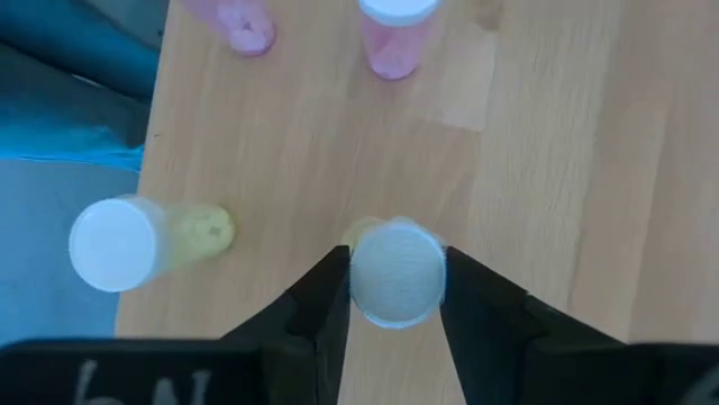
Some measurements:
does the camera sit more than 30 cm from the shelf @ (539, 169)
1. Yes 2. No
2
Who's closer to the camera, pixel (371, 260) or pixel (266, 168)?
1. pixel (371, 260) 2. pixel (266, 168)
1
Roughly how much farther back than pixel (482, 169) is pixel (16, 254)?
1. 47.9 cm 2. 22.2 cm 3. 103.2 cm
3
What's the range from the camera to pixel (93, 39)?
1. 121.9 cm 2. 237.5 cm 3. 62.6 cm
3
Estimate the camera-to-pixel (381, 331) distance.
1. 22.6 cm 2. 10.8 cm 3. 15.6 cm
3
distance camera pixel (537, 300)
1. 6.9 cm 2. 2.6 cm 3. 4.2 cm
1
